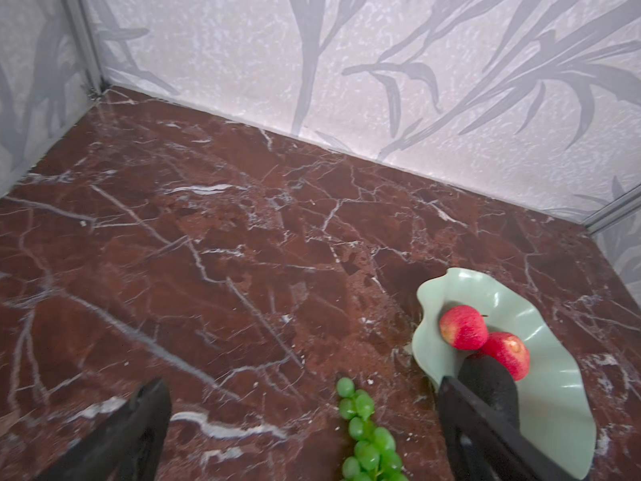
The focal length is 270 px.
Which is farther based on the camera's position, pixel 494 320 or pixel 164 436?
pixel 494 320

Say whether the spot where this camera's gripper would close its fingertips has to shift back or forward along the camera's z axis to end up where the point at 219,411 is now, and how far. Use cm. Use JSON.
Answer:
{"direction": "forward", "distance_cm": 17.2}

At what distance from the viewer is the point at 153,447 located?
82mm

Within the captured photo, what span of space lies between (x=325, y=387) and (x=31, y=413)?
0.275 m

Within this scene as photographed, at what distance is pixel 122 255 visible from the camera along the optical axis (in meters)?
0.316

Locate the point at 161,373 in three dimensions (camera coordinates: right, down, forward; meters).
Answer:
(-0.163, 0.127, 0.266)

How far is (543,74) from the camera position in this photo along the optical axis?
0.509m

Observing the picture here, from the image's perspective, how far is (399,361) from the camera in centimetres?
35.9

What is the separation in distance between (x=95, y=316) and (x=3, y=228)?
0.156m

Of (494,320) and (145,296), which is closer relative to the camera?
(145,296)

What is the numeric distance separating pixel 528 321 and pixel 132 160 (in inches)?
24.47

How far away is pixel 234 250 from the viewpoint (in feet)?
1.208

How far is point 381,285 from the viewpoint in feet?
1.369

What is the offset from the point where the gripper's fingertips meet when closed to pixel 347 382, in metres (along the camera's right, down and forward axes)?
(0.037, 0.100, 0.215)

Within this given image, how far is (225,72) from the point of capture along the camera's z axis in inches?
19.62

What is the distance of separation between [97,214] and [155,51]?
0.318 metres

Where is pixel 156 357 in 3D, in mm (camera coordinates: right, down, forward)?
(-172, 115, 271)

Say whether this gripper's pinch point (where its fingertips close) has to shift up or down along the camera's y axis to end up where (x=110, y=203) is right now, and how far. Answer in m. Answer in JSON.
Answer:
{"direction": "up", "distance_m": 0.098}

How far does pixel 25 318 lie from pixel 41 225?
4.37 inches

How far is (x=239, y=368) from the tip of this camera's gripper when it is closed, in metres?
0.230

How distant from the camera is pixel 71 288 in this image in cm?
27.9

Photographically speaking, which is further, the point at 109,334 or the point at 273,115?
the point at 273,115

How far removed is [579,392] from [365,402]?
27.6 centimetres

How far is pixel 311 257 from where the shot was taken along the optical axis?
0.404 metres

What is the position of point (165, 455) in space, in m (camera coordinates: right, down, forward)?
(-0.140, 0.182, 0.234)

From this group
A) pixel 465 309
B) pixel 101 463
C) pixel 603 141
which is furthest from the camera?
pixel 603 141

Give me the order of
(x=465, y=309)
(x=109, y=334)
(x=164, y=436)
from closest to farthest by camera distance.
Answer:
(x=164, y=436)
(x=109, y=334)
(x=465, y=309)
